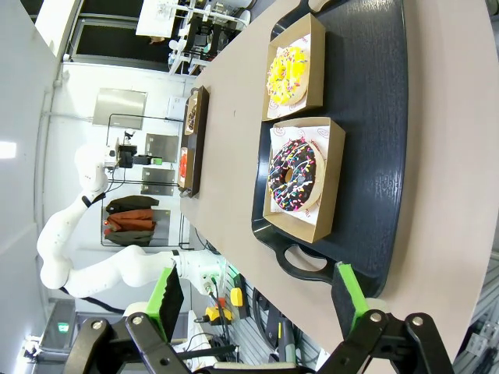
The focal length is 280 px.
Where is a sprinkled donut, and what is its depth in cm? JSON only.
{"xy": [299, 159], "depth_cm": 34.1}
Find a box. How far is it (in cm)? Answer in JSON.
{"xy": [302, 230], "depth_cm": 34.7}
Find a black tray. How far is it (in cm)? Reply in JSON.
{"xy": [366, 47], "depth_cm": 28.5}
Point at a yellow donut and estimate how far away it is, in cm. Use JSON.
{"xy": [290, 66], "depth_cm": 37.1}
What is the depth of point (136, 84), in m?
3.937
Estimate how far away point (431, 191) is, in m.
0.219
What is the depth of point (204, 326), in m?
1.137
